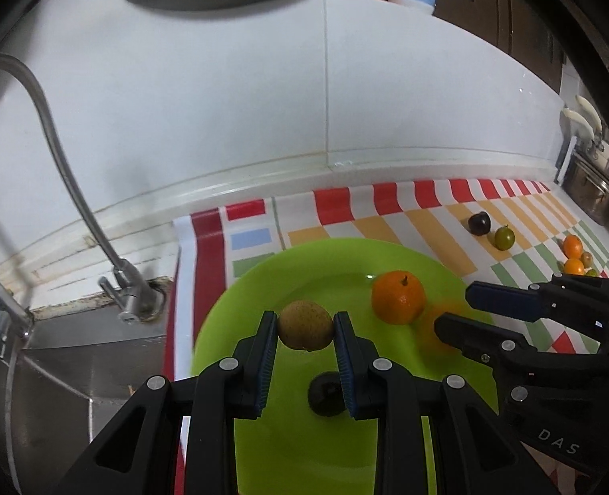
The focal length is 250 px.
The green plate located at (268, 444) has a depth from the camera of eleven centimetres.
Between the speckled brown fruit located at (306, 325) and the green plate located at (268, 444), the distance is eight centimetres.
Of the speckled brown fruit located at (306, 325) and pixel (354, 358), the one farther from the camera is the speckled brown fruit located at (306, 325).
